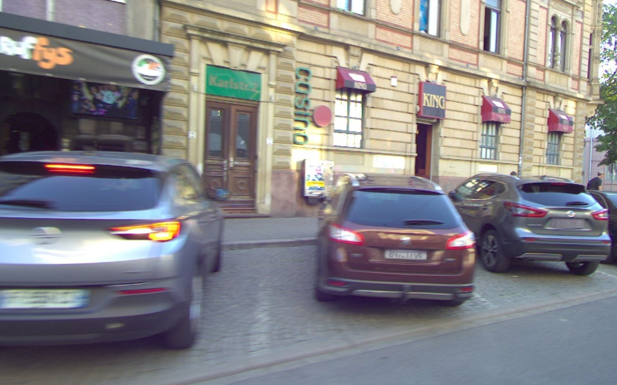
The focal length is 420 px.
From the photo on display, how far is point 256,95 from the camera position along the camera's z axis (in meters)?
11.4

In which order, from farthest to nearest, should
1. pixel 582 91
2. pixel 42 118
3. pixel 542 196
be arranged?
pixel 582 91 → pixel 42 118 → pixel 542 196

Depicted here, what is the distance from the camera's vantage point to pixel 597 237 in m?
6.36

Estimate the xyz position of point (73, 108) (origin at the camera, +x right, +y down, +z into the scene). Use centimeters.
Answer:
(-490, -169, 913)

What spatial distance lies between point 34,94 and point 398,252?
27.1ft

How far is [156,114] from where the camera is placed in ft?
29.7

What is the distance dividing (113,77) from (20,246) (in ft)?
18.5

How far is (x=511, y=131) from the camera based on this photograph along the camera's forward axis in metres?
17.1

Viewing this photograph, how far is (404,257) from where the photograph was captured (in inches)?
169

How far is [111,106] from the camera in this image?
9423 mm

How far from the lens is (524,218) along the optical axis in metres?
6.35

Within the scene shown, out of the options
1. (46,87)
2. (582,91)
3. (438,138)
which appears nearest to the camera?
(46,87)

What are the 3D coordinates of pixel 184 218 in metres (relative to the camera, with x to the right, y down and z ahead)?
(-1.03, 0.20, 3.58)

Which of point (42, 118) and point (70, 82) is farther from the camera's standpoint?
point (42, 118)

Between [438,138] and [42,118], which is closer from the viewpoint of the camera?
[42,118]

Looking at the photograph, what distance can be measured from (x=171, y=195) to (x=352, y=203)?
180 centimetres

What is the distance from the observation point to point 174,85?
1042 centimetres

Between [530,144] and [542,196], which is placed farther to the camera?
[530,144]

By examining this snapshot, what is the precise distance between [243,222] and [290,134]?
3.19m

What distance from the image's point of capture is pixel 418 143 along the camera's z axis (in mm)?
16370

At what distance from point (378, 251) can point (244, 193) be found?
7.82 meters

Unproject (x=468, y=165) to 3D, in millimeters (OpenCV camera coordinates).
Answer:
(6135, -990, 15935)

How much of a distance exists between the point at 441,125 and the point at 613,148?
26.5m
